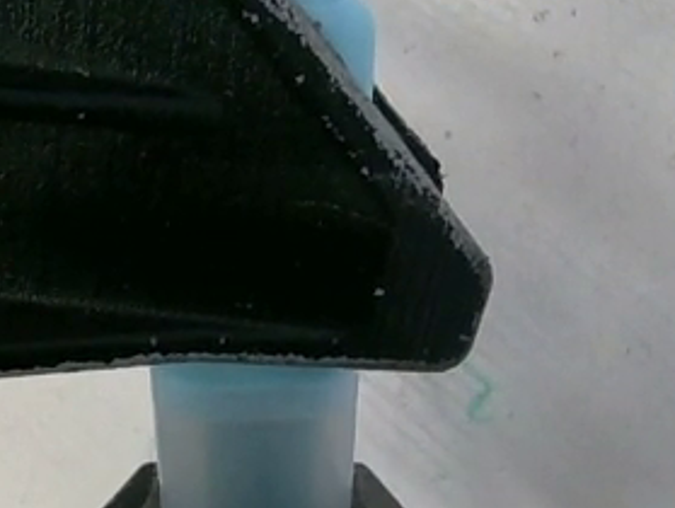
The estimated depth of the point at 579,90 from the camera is 20 cm.
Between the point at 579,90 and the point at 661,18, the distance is 2 cm.
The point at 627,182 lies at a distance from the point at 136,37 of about 14 cm.
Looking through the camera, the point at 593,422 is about 20 cm away.
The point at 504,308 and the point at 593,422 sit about 3 cm from each other.
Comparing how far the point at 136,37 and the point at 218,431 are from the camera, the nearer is the point at 136,37.
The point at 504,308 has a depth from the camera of 21 cm.
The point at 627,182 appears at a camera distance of 20 cm.
